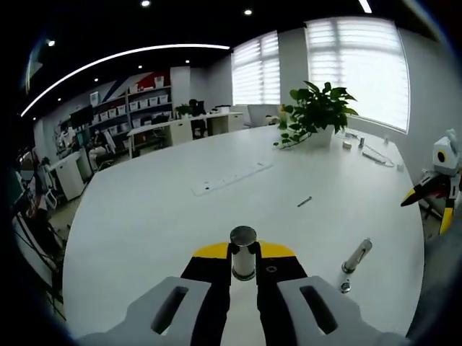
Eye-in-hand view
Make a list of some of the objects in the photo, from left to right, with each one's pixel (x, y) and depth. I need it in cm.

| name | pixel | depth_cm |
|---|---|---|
| white storage bin | [120, 109] | 326.4 |
| white storage bin | [133, 106] | 347.4 |
| white storage bin | [143, 103] | 361.6 |
| white storage bin | [153, 101] | 378.5 |
| white storage bin | [159, 81] | 369.1 |
| white storage bin | [163, 99] | 396.8 |
| white desk | [177, 131] | 249.2 |
| white window blind | [255, 64] | 292.7 |
| green potted plant | [317, 113] | 66.4 |

